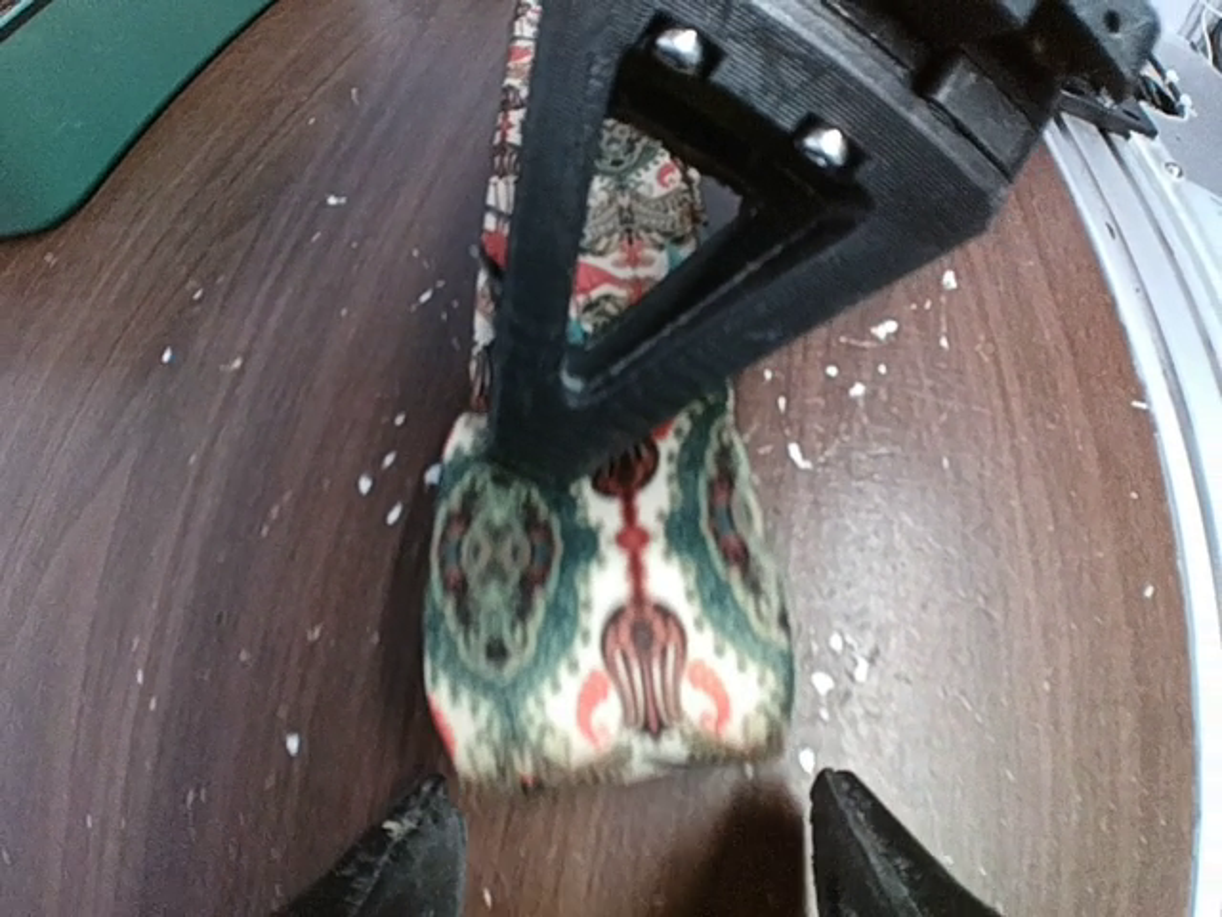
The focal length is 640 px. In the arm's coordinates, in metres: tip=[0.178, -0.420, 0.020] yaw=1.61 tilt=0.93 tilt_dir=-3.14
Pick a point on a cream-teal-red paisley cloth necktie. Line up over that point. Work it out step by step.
Cream-teal-red paisley cloth necktie: pixel (611, 633)
Going straight down, the gripper lands at: (633, 803)
Offset right in the image ≈ -0.004 m
Offset up in the image ≈ 0.024 m
Image right, in the arm's axes = (cos(yaw), sin(yaw)) = (cos(1.61), sin(1.61)) = (-0.039, 0.999)
Image up, in the arm's axes = (-sin(yaw), cos(yaw)) = (-0.999, -0.039)
Move = offset right · image right + offset up · image up = -0.004 · (-0.039, 0.999) + 0.024 · (-0.999, -0.039) = (-0.024, -0.005) m
New position = tip + move = (0.178, -0.420) + (-0.024, -0.005) = (0.154, -0.425) m
Distance to move = √((-0.024)² + (-0.005)²) = 0.025 m
Lined up already (within 0.02 m)? 0.025 ≥ 0.02, so no
